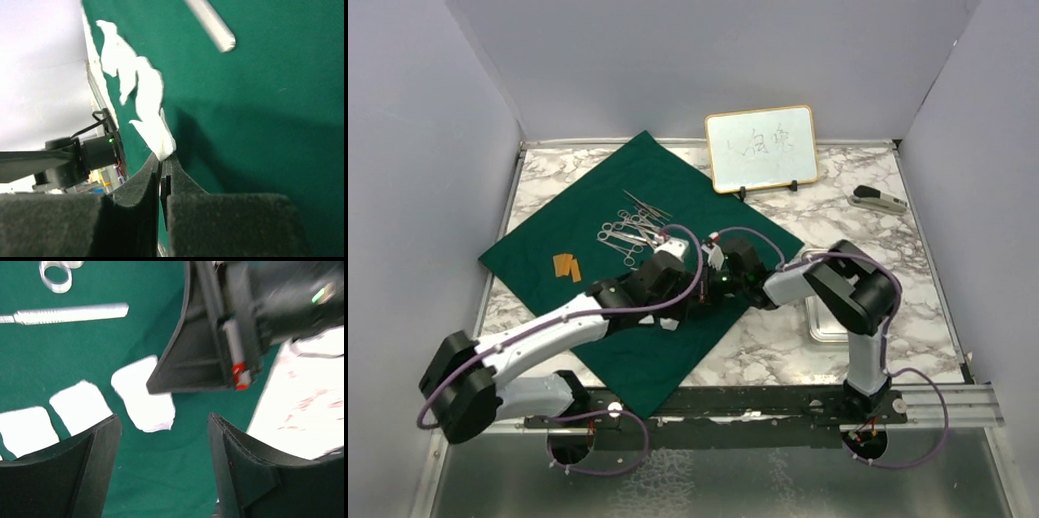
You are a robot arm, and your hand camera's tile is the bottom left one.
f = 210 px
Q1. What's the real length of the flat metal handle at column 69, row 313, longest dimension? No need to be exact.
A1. 4 in.

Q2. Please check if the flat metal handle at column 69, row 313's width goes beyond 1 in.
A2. No.

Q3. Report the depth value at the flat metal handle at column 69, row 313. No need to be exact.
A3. 8 in.

